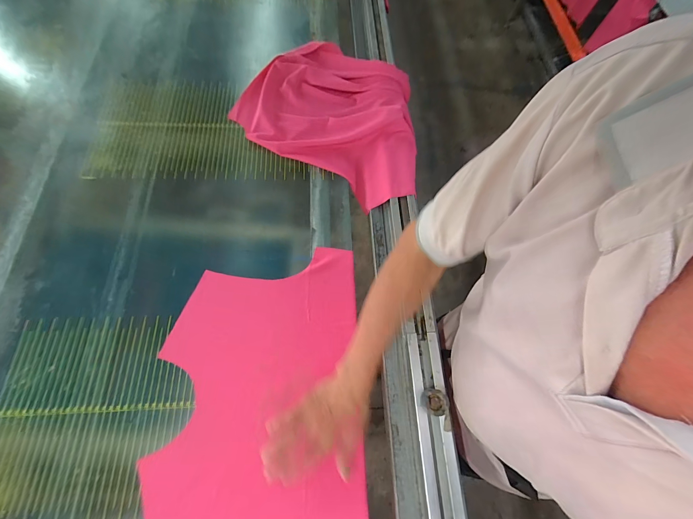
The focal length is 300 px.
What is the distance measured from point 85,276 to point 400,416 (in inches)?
23.14

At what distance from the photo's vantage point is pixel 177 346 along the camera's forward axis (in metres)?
0.477

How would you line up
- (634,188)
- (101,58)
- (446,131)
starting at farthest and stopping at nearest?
(446,131)
(101,58)
(634,188)

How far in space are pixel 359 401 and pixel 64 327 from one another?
493mm

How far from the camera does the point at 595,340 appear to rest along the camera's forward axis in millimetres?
172

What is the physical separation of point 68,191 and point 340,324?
0.584 metres

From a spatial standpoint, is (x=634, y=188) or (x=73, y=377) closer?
(x=634, y=188)

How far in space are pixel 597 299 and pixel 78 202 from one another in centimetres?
78.2

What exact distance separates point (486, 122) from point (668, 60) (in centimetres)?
164.0

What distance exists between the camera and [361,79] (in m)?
0.687

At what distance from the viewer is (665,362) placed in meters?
0.155

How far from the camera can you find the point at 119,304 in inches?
20.07

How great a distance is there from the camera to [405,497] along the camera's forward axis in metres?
0.425

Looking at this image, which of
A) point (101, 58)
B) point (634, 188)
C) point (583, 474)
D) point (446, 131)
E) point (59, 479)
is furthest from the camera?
point (446, 131)

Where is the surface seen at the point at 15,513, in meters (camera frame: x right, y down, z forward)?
(-0.448, 0.344, 0.403)

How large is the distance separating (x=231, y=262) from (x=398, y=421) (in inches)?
23.94

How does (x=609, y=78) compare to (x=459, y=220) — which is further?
(x=459, y=220)

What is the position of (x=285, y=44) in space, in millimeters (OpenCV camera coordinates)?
(-162, -570, 790)

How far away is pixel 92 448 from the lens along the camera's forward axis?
43.0 cm

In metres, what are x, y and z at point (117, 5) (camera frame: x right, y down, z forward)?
(-0.594, -0.658, 0.773)

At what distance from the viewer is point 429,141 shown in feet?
5.188

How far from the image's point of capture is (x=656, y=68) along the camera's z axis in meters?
0.163

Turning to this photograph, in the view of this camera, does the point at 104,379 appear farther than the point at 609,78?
Yes
